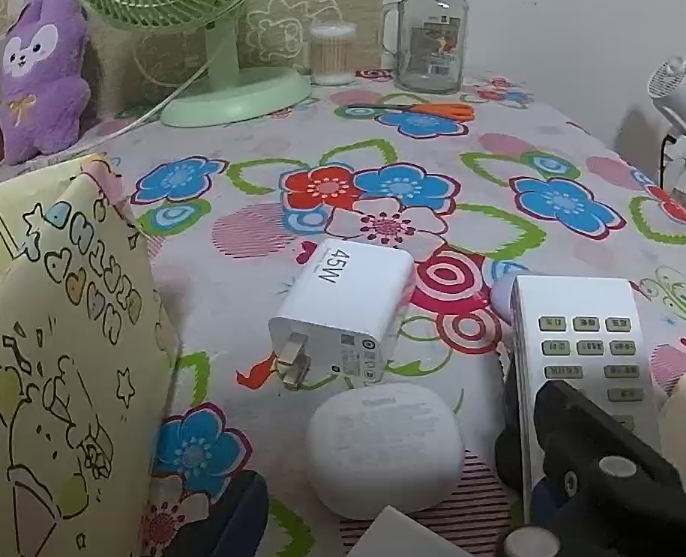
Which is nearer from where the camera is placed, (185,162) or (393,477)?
(393,477)

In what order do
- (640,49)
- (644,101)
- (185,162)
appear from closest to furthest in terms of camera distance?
(185,162) → (640,49) → (644,101)

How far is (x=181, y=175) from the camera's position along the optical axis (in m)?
0.350

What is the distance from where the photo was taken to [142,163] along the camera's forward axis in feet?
1.262

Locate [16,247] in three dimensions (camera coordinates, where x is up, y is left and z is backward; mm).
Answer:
(18, 129, -149)

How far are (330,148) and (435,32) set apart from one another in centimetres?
21.5

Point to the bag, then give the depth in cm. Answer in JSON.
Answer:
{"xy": [16, 374], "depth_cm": 8.3}

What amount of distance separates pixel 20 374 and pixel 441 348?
0.159 metres

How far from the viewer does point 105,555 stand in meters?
0.100

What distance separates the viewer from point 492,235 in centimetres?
25.9

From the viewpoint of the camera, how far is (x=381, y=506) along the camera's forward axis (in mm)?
127

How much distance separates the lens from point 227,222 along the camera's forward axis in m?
0.282

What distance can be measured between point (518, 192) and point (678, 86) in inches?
17.96

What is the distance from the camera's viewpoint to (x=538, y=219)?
0.274 metres

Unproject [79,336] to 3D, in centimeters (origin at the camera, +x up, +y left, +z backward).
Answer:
(-1.3, 7.4, -11.3)

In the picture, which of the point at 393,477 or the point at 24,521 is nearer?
the point at 24,521

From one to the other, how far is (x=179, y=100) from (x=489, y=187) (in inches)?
13.76

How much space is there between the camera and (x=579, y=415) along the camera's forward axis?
0.289 ft
